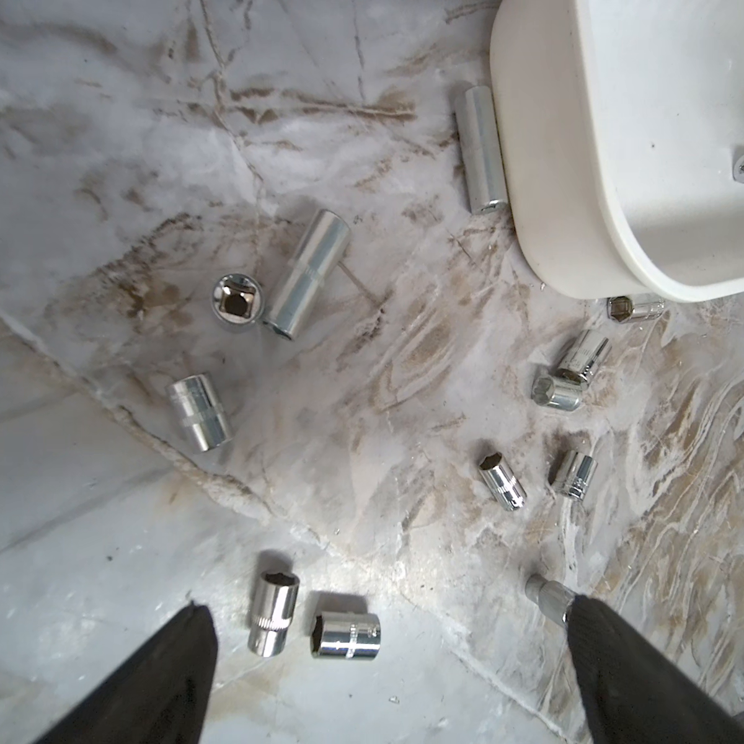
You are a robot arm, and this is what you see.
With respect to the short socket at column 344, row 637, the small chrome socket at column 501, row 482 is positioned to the right in the frame.
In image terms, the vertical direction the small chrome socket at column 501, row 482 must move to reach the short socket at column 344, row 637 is down.
